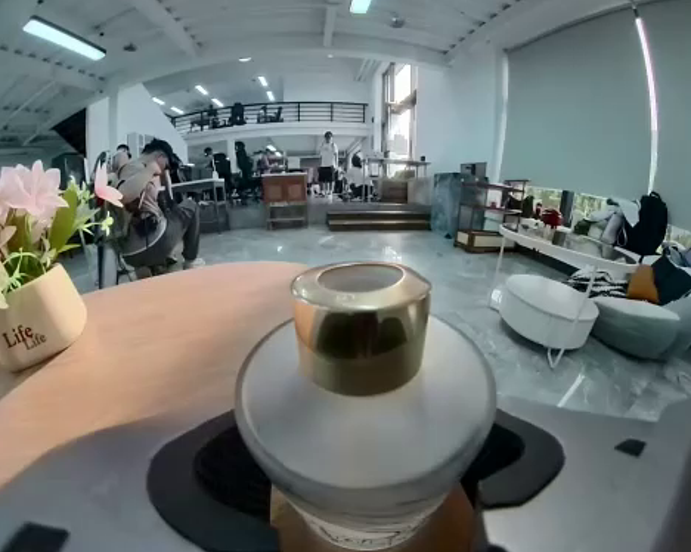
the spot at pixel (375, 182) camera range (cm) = 400.4
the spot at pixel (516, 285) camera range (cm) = 89.7
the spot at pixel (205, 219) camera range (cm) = 284.0
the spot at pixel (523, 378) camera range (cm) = 58.8
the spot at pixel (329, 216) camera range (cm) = 303.7
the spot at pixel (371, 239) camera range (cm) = 235.8
